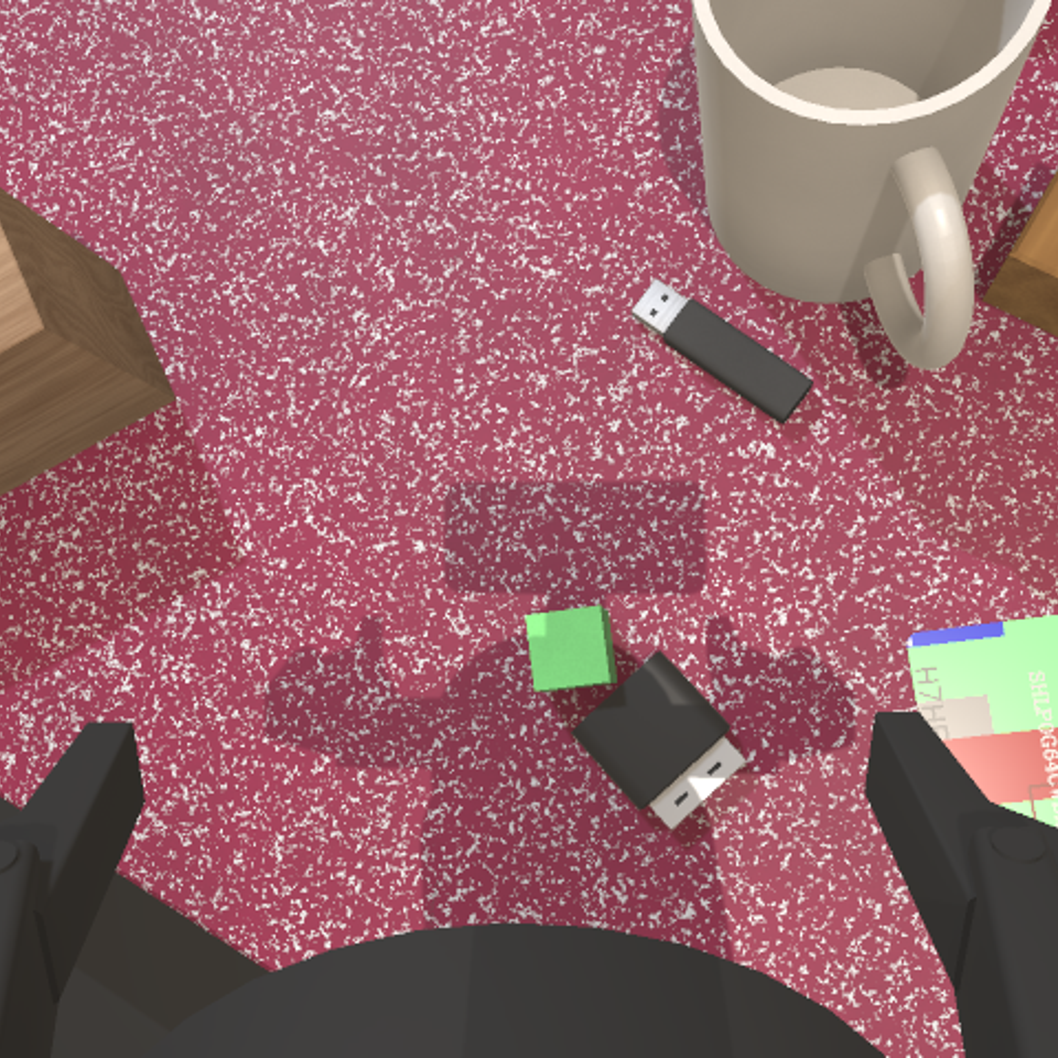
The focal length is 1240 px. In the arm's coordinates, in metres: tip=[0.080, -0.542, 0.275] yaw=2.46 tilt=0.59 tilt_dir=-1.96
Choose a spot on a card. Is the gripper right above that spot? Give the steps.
Card: at (1041, 719)
Spot straight below the gripper: (643, 726)
Error right in the image ~ 0.104 m
Error up in the image ~ 0.001 m
Image right, in the arm's axes = (cos(yaw), sin(yaw)) = (cos(2.46), sin(2.46)) = (-0.777, 0.630)
Image up, in the arm's axes = (-sin(yaw), cos(yaw)) = (-0.630, -0.777)
Move = error right * image right + error up * image up = 0.104 * (-0.777, 0.630) + 0.001 * (-0.630, -0.777) = (-0.081, 0.065) m
Target = tip + move = (0.080, -0.542) + (-0.081, 0.065) = (-0.001, -0.477) m
Length of the move = sqrt((-0.081)**2 + 0.065**2) = 0.104 m
Lined up (within 0.02 m)? 0.104 >= 0.02, so no
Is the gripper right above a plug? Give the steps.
Plug: at (660, 741)
Spot straight below the gripper: (643, 726)
Error right in the image ~ 0.005 m
Error up in the image ~ -0.004 m
Image right, in the arm's axes = (cos(yaw), sin(yaw)) = (cos(2.46), sin(2.46)) = (-0.777, 0.630)
Image up, in the arm's axes = (-sin(yaw), cos(yaw)) = (-0.630, -0.777)
Move = error right * image right + error up * image up = 0.005 * (-0.777, 0.630) + (-0.004) * (-0.630, -0.777) = (-0.001, 0.006) m
Target = tip + move = (0.080, -0.542) + (-0.001, 0.006) = (0.079, -0.536) m
Length of the move = sqrt((-0.001)**2 + 0.006**2) = 0.006 m
Lined up (within 0.02 m)? 0.006 < 0.02, so yes
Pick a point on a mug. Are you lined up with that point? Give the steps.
Mug: at (845, 170)
Spot straight below the gripper: (643, 726)
Error right in the image ~ 0.052 m
Error up in the image ~ 0.118 m
Image right, in the arm's axes = (cos(yaw), sin(yaw)) = (cos(2.46), sin(2.46)) = (-0.777, 0.630)
Image up, in the arm's axes = (-sin(yaw), cos(yaw)) = (-0.630, -0.777)
Move = error right * image right + error up * image up = 0.052 * (-0.777, 0.630) + 0.118 * (-0.630, -0.777) = (-0.115, -0.059) m
Target = tip + move = (0.080, -0.542) + (-0.115, -0.059) = (-0.035, -0.601) m
Length of the move = sqrt((-0.115)**2 + (-0.059)**2) = 0.129 m
Lined up (within 0.02 m)? 0.129 >= 0.02, so no
